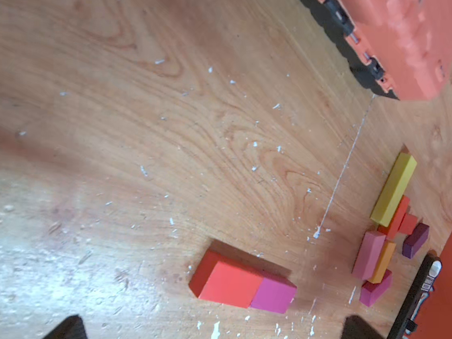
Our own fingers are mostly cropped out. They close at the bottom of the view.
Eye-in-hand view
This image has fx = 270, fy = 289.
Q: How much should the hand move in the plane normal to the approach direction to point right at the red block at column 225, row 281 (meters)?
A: 0.010 metres right, 0.070 metres down
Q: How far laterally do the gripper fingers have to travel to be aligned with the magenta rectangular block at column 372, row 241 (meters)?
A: 0.207 metres right
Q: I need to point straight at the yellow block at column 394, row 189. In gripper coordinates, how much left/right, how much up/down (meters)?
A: 0.229 metres right, 0.080 metres down
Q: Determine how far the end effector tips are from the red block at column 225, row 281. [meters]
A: 0.111 metres
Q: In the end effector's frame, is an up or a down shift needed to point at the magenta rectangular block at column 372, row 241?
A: down
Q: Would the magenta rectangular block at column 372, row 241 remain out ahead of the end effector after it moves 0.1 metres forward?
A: yes
